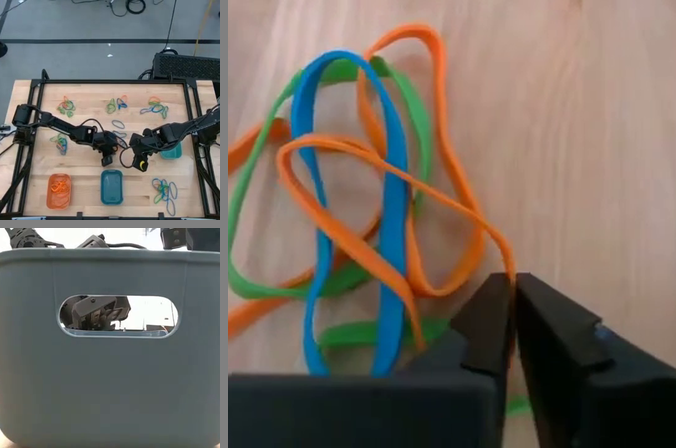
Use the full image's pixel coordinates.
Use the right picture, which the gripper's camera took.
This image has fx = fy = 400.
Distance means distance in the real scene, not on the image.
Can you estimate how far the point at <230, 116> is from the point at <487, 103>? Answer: Estimated: 2.8 inches.
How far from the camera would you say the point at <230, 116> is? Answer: Close to 4.2 inches.
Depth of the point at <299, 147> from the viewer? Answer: Roughly 3.9 inches.
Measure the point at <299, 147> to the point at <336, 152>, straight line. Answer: Close to 0.5 inches.
